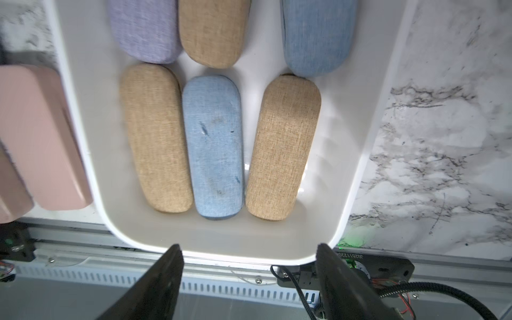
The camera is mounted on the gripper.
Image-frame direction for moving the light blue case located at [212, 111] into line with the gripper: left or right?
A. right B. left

A

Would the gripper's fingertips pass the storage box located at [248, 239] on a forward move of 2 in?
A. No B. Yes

A

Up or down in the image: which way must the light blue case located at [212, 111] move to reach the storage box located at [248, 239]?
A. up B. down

B

